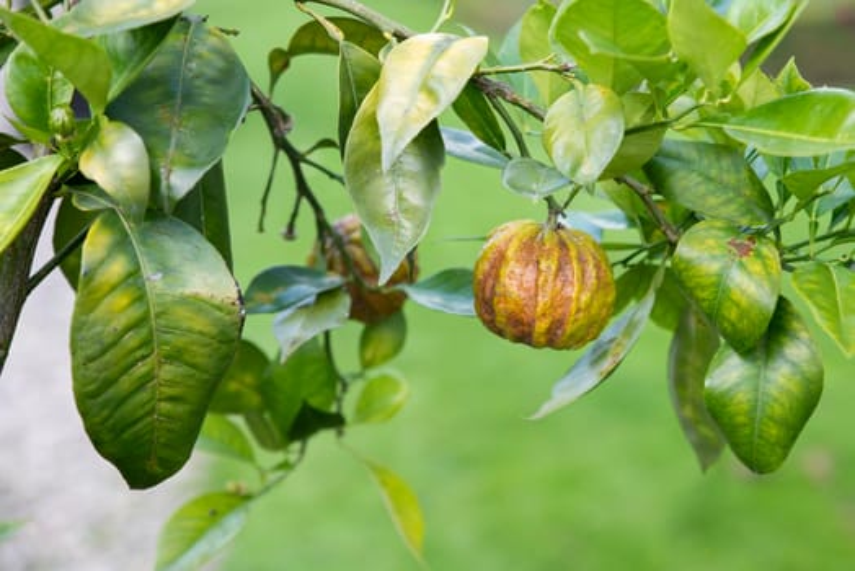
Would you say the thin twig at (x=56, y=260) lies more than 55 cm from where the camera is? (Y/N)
Y
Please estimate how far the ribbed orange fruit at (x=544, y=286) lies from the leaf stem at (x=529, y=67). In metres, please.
Around 0.111 m.
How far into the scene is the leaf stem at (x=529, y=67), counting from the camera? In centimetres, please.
78.5 cm from the camera.
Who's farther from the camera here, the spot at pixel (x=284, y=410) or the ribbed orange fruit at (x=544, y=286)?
Probably the spot at pixel (x=284, y=410).
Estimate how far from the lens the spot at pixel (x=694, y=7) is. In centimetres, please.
72.4 cm.
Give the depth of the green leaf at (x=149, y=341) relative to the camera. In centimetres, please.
It's about 77.1 cm away.
